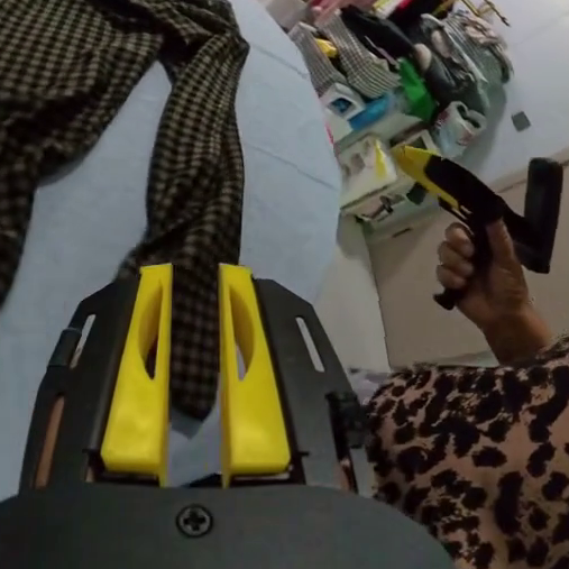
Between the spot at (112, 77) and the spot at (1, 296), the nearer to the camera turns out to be the spot at (1, 296).
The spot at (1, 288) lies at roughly 18.3 centimetres from the camera.
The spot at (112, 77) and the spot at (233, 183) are 21.1 centimetres apart.
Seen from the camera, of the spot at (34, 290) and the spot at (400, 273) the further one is the spot at (400, 273).
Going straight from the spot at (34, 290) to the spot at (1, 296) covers 3.1 centimetres.
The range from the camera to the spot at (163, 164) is 32.8 centimetres.
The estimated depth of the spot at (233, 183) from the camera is 37.6 centimetres.
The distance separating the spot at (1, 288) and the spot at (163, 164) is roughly 22.4 centimetres.
